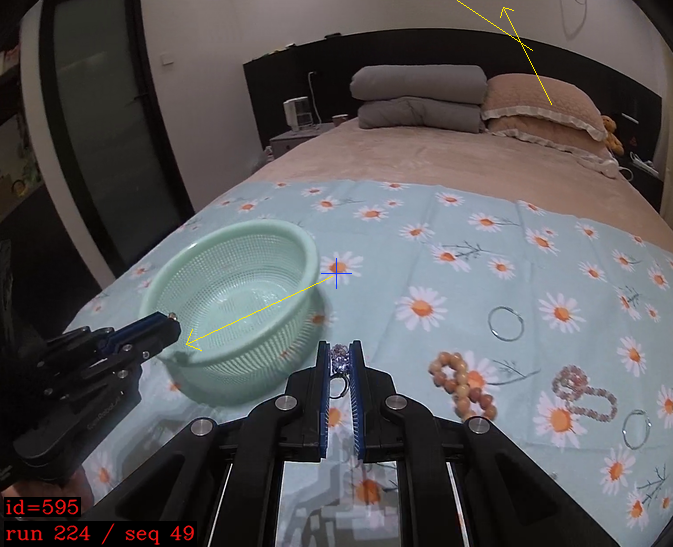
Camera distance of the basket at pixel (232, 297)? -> 13.7 in
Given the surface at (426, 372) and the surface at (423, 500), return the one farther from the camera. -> The surface at (426, 372)
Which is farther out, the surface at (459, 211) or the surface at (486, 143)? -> The surface at (486, 143)
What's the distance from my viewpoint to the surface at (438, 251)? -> 14.2 in
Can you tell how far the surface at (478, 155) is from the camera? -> 28.2 in
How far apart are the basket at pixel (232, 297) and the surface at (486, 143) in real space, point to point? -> 40.8 in
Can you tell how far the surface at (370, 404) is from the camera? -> 3.0 in
